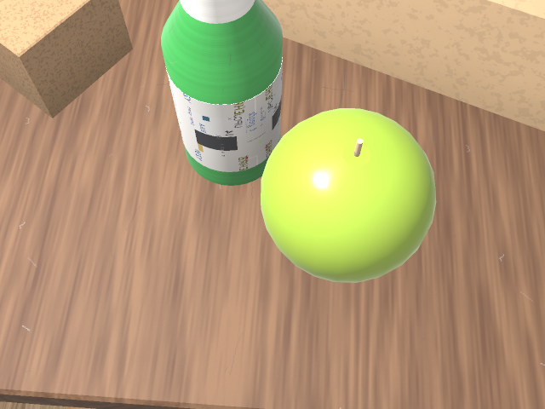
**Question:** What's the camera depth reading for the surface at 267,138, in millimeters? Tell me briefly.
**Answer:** 308 mm, roughly.

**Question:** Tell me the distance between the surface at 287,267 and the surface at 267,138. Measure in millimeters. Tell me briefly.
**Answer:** Approximately 65 mm.

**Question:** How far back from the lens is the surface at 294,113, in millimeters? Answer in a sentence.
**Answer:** The camera is 354 mm from the surface at 294,113.

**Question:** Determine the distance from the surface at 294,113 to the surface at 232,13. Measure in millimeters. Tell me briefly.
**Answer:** 123 mm or so.

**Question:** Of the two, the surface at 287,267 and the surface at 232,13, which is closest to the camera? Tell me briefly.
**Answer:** Should be the surface at 232,13.

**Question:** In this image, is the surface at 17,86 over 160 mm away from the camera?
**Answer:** yes

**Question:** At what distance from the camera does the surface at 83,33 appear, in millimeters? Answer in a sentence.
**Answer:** Its depth is about 331 mm.

